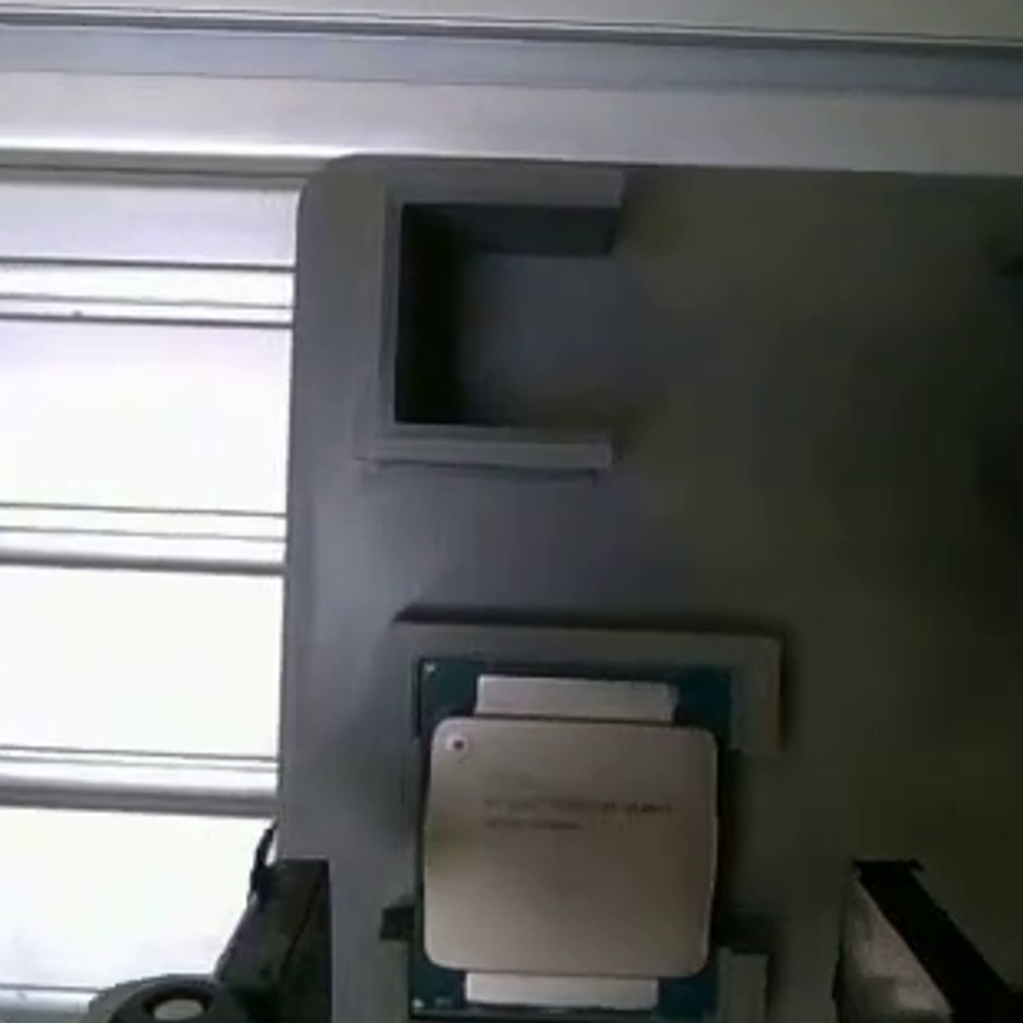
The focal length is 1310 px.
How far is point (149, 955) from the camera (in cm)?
21.1
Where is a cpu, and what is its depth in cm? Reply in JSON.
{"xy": [567, 843], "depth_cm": 18.8}
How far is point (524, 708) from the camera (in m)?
0.190
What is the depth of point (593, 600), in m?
0.201
